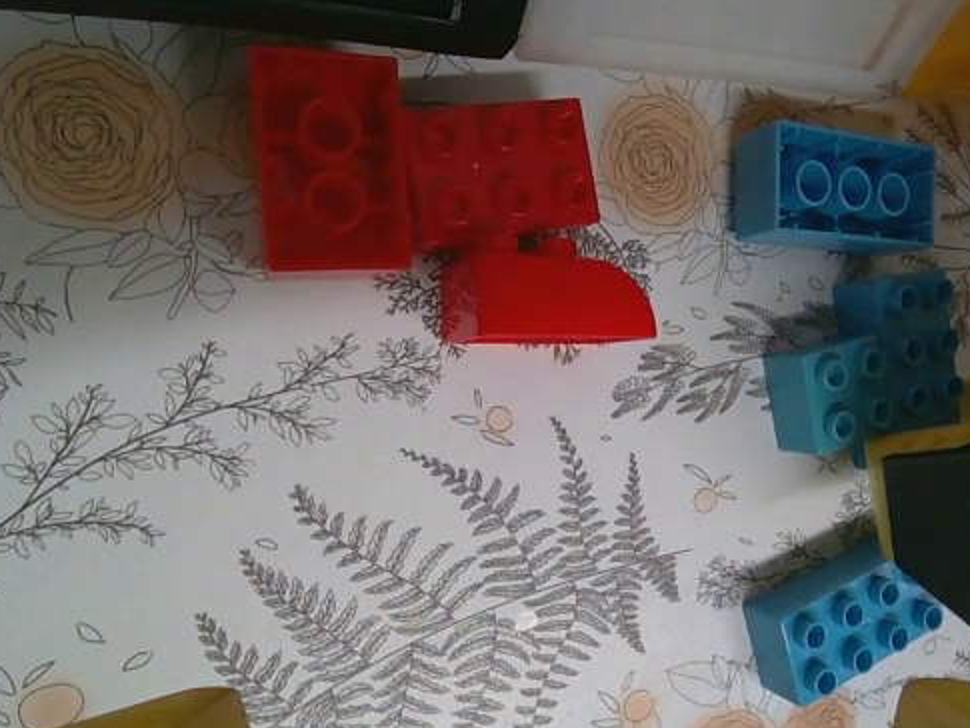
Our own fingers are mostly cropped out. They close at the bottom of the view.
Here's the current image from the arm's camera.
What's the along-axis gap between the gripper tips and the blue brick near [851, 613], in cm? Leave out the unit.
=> 12.8
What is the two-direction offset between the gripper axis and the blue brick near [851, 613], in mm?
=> 91 to the right, then 88 down
